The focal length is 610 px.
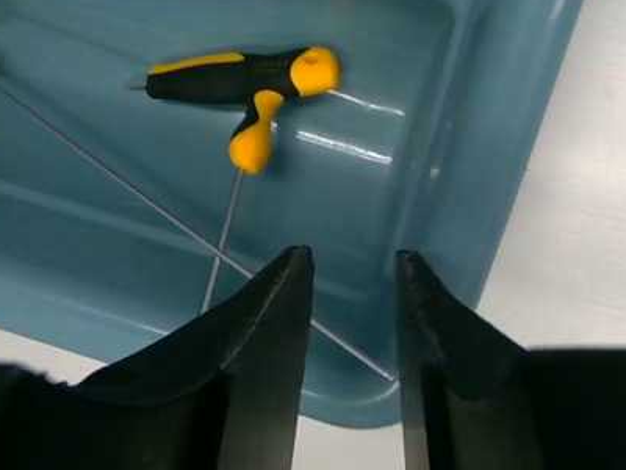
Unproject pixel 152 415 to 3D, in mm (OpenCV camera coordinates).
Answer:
(-12, 14, 50)

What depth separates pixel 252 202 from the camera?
24.8 cm

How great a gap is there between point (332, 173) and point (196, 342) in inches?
6.24

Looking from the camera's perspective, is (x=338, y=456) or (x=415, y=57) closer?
(x=415, y=57)

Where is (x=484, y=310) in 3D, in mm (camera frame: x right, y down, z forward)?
(74, 32, 260)

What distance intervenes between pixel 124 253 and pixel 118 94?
0.256 ft

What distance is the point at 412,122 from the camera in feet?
0.737

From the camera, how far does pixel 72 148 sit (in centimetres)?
26.0

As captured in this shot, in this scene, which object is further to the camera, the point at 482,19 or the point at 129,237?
the point at 129,237

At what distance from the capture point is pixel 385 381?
177 mm

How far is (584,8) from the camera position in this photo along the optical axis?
0.700 feet

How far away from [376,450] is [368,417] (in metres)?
0.123

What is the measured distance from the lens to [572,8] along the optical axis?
0.135 metres

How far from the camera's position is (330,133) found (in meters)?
0.238

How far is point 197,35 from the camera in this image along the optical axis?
0.237 metres

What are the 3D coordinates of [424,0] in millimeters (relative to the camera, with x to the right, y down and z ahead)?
(35, -72, 182)

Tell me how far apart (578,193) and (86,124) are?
0.202m

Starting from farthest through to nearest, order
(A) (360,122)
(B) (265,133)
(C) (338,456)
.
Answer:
(C) (338,456) → (A) (360,122) → (B) (265,133)

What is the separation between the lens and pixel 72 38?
25.1cm

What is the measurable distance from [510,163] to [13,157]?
0.204m

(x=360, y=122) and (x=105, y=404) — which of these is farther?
(x=360, y=122)

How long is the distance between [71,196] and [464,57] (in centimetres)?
15.5

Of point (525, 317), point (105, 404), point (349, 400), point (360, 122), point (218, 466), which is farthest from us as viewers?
point (525, 317)
